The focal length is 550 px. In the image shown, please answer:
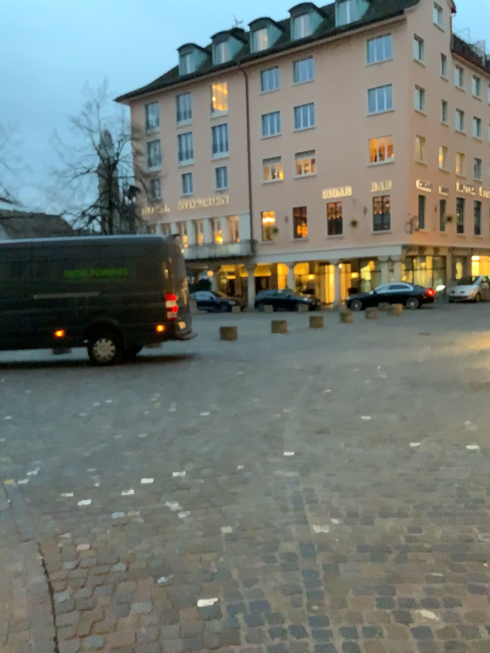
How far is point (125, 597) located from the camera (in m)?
2.54

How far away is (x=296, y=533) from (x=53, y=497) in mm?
1857

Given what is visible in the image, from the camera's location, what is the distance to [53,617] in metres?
2.42

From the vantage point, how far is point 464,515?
327 centimetres

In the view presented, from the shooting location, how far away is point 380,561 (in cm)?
276

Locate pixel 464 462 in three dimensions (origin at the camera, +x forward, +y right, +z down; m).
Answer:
(4.23, 1.70, 1.10)

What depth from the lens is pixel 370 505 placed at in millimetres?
3492

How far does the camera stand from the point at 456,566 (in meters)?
2.69

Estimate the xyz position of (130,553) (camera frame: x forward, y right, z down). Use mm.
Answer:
(2971, -616, 1268)

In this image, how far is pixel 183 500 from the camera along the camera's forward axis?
147 inches

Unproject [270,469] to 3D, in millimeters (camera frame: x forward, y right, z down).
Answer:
(4289, 208, 1173)

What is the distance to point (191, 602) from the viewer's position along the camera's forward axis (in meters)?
2.47

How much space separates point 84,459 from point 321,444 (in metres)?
2.11

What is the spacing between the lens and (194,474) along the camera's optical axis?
428cm
